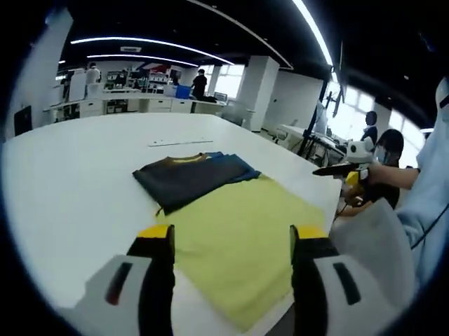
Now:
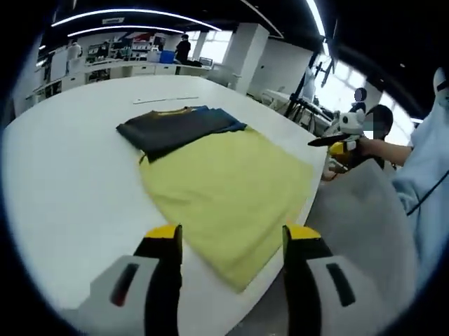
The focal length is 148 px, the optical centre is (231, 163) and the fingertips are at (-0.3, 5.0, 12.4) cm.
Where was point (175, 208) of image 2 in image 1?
[188, 260]
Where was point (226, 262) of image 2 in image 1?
[234, 309]
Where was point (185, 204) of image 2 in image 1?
[197, 257]
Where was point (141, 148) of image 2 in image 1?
[157, 201]
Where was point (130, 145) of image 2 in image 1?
[147, 194]
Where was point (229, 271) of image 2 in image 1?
[236, 315]
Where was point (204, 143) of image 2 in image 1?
[219, 194]
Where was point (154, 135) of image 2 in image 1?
[170, 187]
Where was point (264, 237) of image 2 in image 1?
[272, 284]
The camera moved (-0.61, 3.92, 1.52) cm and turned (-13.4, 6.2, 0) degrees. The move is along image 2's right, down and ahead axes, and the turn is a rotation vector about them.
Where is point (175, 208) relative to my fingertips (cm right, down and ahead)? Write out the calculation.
In image 1: (188, 260)
Lens distortion: too large to triangulate
Depth by eye ≈ 18.0 cm
Right of the camera ≈ -7.4 cm
Down from the camera ≈ 5.9 cm
From the fingertips = (right, down, depth) - fingertips = (-7.4, 5.9, 18.0) - (-0.3, 5.0, 12.4) = (-7.1, 0.9, 5.6) cm
Between the fingers? no
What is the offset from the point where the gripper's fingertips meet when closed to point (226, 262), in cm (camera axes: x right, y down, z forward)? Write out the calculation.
In image 1: (234, 309)
Lens distortion: too large to triangulate
Depth by eye ≈ 14.5 cm
Right of the camera ≈ -0.5 cm
Down from the camera ≈ 11.6 cm
From the fingertips = (right, down, depth) - fingertips = (-0.5, 11.6, 14.5) - (-0.3, 5.0, 12.4) = (-0.2, 6.6, 2.1) cm
Between the fingers? no
